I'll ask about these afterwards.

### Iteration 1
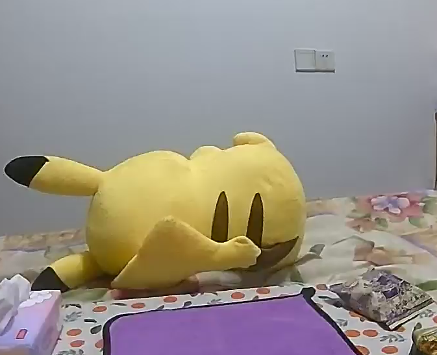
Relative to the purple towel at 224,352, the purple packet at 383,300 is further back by 8 centimeters.

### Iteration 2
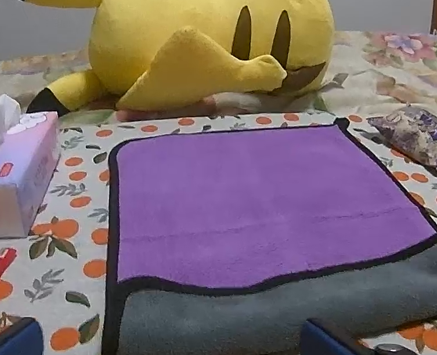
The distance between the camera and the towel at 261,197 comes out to 40 centimeters.

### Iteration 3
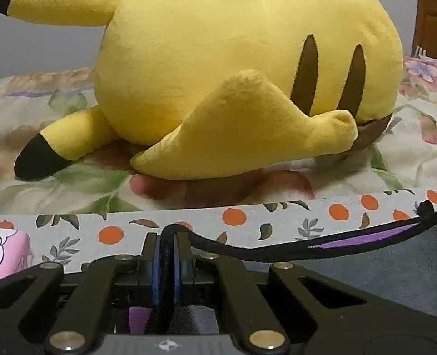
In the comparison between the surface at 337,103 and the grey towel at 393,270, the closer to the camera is the grey towel at 393,270.
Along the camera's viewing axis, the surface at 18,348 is 5 centimeters out.
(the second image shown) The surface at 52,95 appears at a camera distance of 63 centimeters.
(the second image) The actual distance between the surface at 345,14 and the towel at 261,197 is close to 162 centimeters.
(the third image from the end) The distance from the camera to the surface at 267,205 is 81 centimeters.
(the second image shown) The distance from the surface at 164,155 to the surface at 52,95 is 27 centimeters.
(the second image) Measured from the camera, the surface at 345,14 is 175 centimeters away.
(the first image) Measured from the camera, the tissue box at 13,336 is 47 centimeters away.
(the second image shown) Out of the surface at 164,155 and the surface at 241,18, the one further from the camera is the surface at 241,18.
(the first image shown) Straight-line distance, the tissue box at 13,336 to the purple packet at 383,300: 48 centimeters.
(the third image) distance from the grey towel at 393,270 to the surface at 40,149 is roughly 38 centimeters
